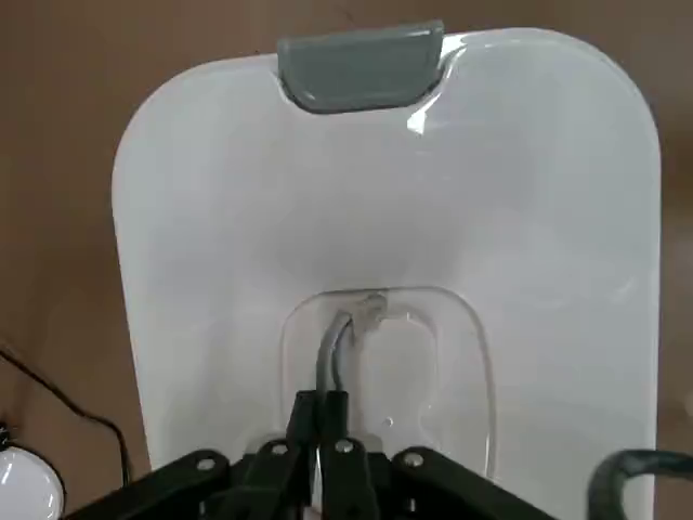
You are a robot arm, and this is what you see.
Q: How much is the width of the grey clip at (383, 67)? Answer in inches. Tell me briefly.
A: The physical width of the grey clip at (383, 67) comes out to 1.1 inches.
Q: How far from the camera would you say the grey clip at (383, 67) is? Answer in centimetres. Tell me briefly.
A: The grey clip at (383, 67) sits 15.3 centimetres from the camera.
